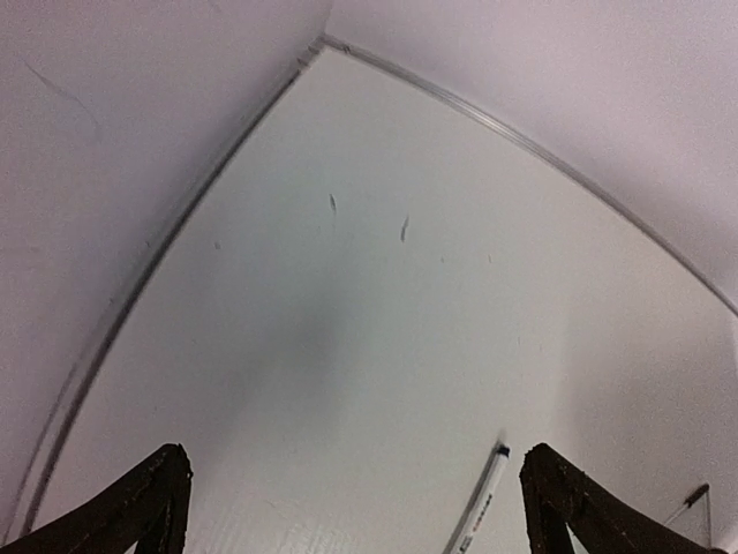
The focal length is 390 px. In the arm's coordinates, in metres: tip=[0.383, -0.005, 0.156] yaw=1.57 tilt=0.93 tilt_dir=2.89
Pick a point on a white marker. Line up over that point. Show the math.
White marker: at (501, 455)
Spot straight below the gripper: (282, 453)
Offset right in the image: about 0.165 m
Offset up in the image: about -0.007 m
Image right, in the arm's axes = (cos(yaw), sin(yaw)) = (cos(1.57), sin(1.57)) = (0.001, 1.000)
Image up, in the arm's axes = (-sin(yaw), cos(yaw)) = (-1.000, 0.001)
Move = offset right * image right + offset up * image up = 0.165 * (0.001, 1.000) + (-0.007) * (-1.000, 0.001) = (0.007, 0.165) m
Target = tip + move = (0.383, -0.005) + (0.007, 0.165) = (0.390, 0.160) m
Distance to move = sqrt(0.007^2 + 0.165^2) = 0.165 m
Lined up to begin with (within 0.02 m)? 0.165 >= 0.02, so no
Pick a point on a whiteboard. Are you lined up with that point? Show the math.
Whiteboard: at (390, 291)
Spot straight below the gripper: (282, 453)
Offset right in the image: about 0.075 m
Offset up in the image: about 0.121 m
Image right, in the arm's axes = (cos(yaw), sin(yaw)) = (cos(1.57), sin(1.57)) = (0.001, 1.000)
Image up, in the arm's axes = (-sin(yaw), cos(yaw)) = (-1.000, 0.001)
Move = offset right * image right + offset up * image up = 0.075 * (0.001, 1.000) + 0.121 * (-1.000, 0.001) = (-0.121, 0.075) m
Target = tip + move = (0.383, -0.005) + (-0.121, 0.075) = (0.262, 0.070) m
Distance to move = sqrt((-0.121)^2 + 0.075^2) = 0.142 m
Lined up (within 0.02 m)? 0.142 >= 0.02, so no
